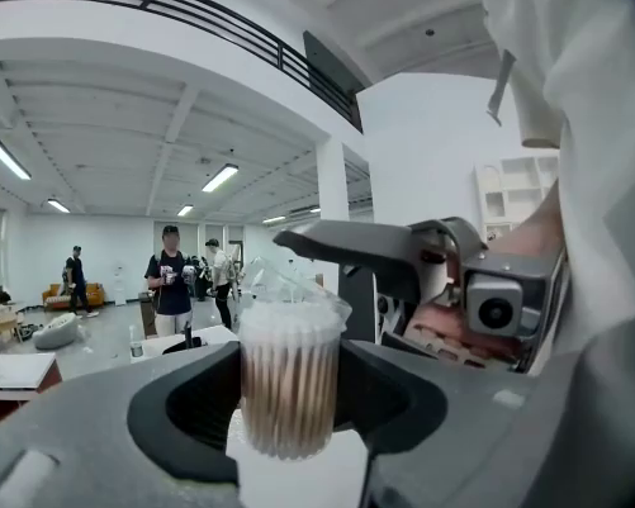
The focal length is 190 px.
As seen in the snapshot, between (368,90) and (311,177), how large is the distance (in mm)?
1953

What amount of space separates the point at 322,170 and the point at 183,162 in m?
2.33

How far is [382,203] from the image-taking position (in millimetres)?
2720

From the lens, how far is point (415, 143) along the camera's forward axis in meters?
2.33

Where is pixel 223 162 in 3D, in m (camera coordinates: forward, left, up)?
(2.743, 1.528, 1.532)

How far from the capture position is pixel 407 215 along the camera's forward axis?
251.1 cm

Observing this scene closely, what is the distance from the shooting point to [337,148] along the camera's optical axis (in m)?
2.10

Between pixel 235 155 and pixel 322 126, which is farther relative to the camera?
pixel 235 155

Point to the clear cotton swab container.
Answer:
(288, 371)

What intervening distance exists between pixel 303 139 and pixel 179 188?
2979mm

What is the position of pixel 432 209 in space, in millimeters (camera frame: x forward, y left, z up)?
(2293, -1500, 560)

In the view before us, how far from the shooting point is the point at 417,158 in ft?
7.68

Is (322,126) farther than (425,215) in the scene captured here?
No

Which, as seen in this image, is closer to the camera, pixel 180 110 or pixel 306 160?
pixel 180 110

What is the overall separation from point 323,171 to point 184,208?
3877 mm

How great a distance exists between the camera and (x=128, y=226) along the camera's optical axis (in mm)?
3843

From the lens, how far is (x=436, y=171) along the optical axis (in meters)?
2.21

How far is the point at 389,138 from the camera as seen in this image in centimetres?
255.2
